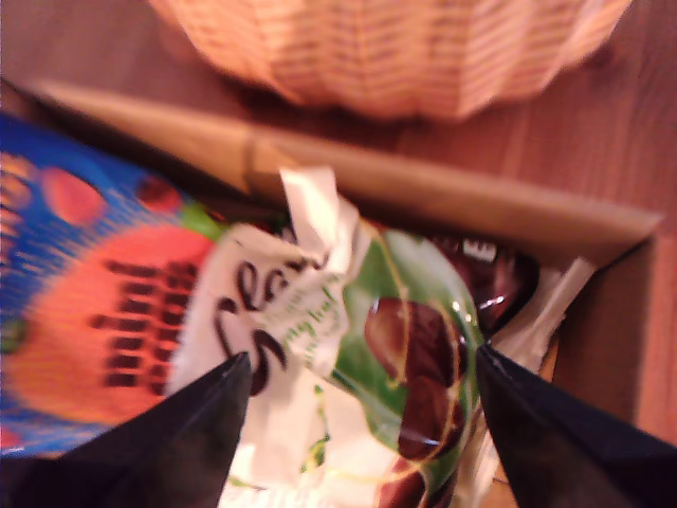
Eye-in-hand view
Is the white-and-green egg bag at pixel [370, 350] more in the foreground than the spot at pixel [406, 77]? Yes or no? Yes
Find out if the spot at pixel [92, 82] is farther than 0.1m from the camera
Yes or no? Yes
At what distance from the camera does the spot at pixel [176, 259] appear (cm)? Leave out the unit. 15.9
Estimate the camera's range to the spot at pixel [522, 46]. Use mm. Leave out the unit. 157
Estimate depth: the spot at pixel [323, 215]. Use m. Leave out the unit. 0.146
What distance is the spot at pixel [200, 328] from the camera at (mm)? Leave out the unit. 150
